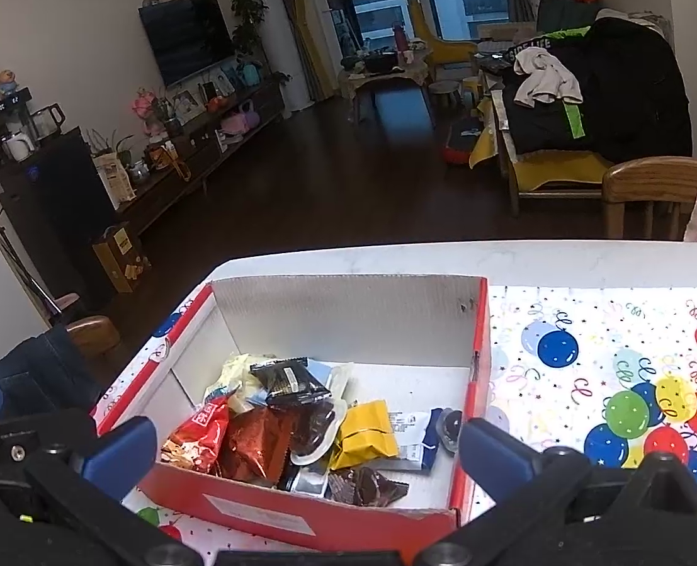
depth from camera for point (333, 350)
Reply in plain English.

The z-distance from the camera to point (333, 350) is 0.5 m.

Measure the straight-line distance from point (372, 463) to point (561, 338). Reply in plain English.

The straight-line distance between point (372, 463) and point (561, 338) is 0.2 m.

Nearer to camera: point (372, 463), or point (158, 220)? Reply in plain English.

Between point (372, 463) and point (158, 220), the one more in the foreground is point (372, 463).

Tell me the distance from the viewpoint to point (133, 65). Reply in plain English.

Seen from the camera, point (133, 65) lies at a depth of 2.9 m.

